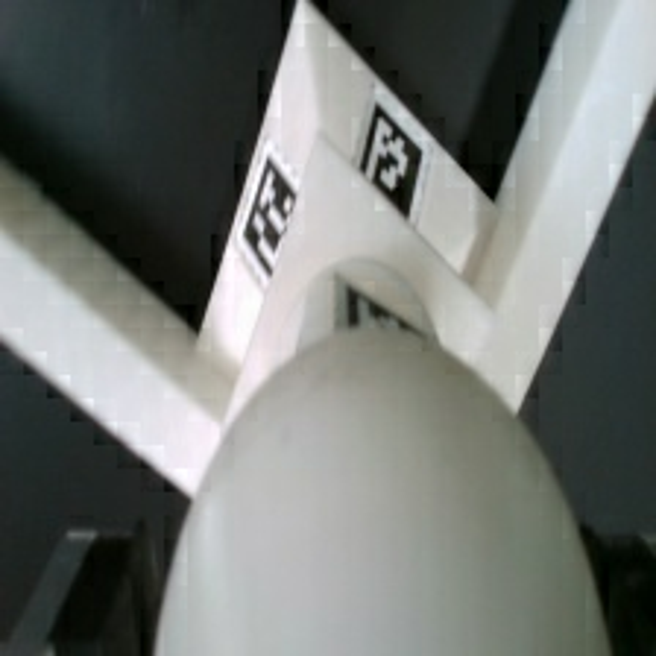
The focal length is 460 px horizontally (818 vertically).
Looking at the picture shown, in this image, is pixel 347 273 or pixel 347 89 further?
pixel 347 89

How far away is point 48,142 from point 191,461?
0.086m

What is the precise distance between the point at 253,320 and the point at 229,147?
3.8 centimetres

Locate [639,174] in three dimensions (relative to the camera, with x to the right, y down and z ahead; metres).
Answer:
(0.121, -0.033, 0.183)

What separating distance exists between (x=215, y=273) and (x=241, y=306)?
1.8 cm

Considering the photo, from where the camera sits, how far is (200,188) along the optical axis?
0.582ft

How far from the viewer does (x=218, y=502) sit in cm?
5.5

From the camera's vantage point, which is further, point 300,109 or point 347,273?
point 300,109

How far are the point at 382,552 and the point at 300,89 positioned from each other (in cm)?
12.6

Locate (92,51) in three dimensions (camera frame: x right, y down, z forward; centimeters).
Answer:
(-8.7, -5.5, 16.7)

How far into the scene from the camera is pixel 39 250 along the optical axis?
0.156 metres

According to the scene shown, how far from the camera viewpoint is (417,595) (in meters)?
0.045

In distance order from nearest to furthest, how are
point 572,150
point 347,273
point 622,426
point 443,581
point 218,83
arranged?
1. point 443,581
2. point 347,273
3. point 572,150
4. point 218,83
5. point 622,426

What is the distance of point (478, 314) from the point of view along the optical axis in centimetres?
12.5

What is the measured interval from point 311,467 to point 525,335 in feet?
0.425

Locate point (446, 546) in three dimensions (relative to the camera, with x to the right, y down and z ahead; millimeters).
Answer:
(12, 13, 47)

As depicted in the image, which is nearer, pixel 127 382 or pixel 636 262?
pixel 127 382

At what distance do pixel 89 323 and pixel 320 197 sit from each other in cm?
8.8

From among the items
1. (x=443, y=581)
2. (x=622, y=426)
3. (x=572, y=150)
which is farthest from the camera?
(x=622, y=426)

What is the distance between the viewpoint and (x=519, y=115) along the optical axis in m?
0.176

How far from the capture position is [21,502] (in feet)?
0.657

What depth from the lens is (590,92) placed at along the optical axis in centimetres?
14.6

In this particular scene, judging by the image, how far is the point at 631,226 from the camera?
0.613 feet
